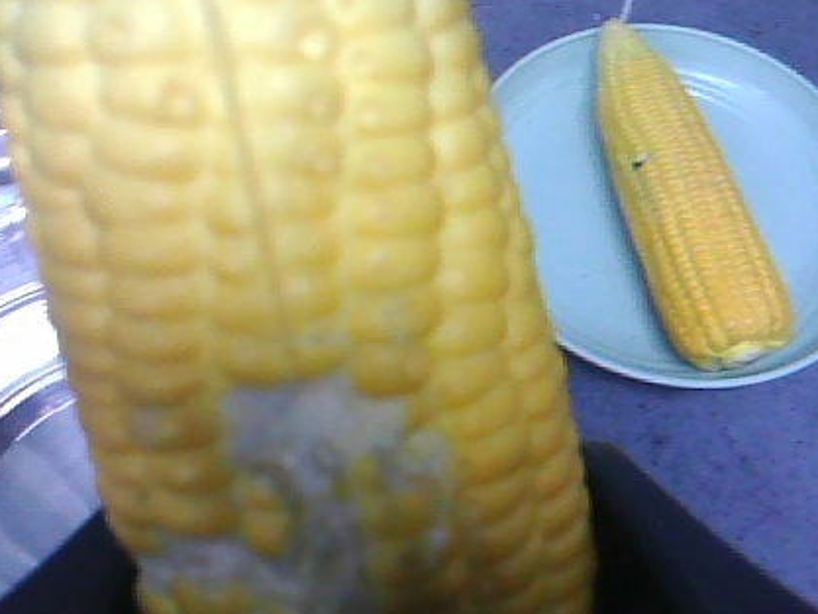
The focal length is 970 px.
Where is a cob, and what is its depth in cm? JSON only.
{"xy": [277, 232], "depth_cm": 7.6}
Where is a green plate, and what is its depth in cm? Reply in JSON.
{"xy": [805, 169], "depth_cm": 47.6}
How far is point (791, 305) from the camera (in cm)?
41.1
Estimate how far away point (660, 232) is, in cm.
42.2
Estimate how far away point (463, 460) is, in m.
0.084
